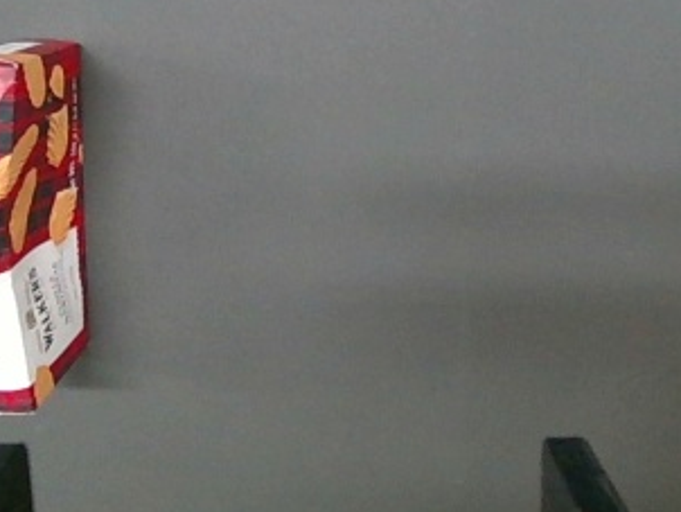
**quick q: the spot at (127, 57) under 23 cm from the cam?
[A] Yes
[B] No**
[B] No

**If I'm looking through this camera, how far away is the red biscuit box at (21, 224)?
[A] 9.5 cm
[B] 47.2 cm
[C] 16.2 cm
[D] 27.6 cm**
[B] 47.2 cm

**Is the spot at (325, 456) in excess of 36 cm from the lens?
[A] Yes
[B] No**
[A] Yes

